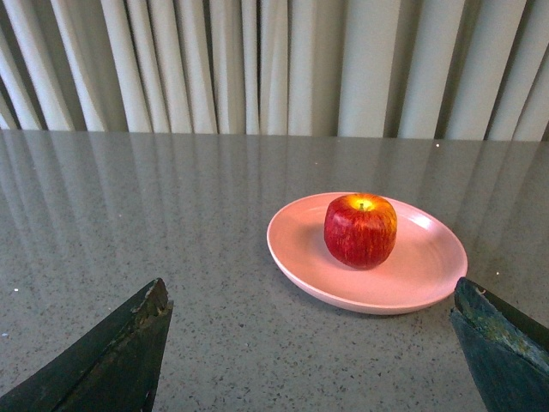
Give your best guess for how wide the apple is. Reply in plain English.
Around 0.066 m, I'd say.
